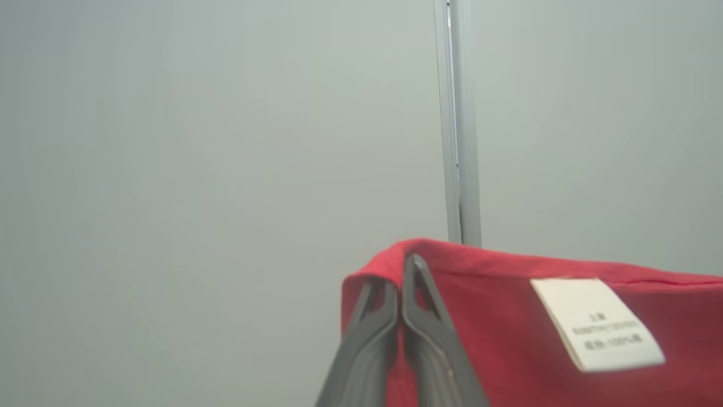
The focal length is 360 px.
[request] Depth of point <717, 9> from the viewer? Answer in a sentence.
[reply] The depth of point <717, 9> is 86.8 centimetres.
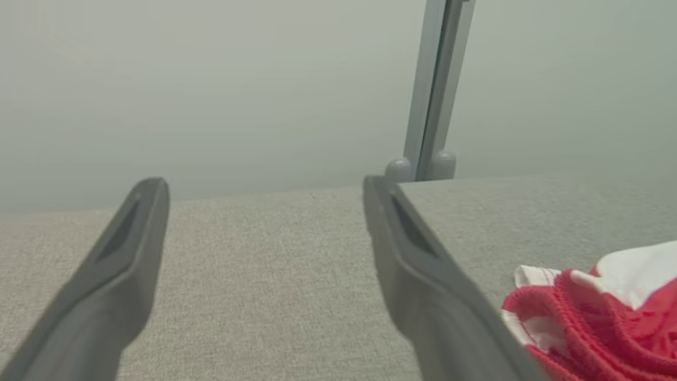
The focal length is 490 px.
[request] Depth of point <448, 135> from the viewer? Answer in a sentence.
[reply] The depth of point <448, 135> is 77.9 centimetres.
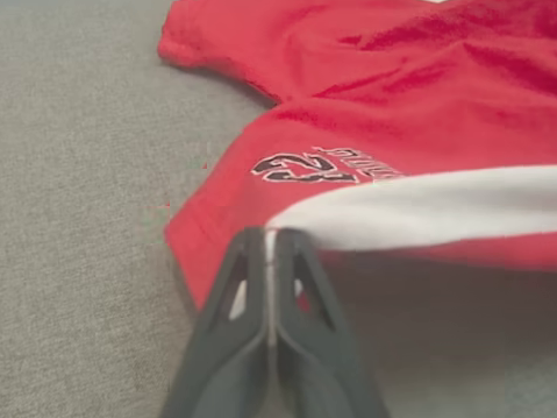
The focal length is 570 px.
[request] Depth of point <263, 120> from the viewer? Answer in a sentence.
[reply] The depth of point <263, 120> is 26.4 centimetres.
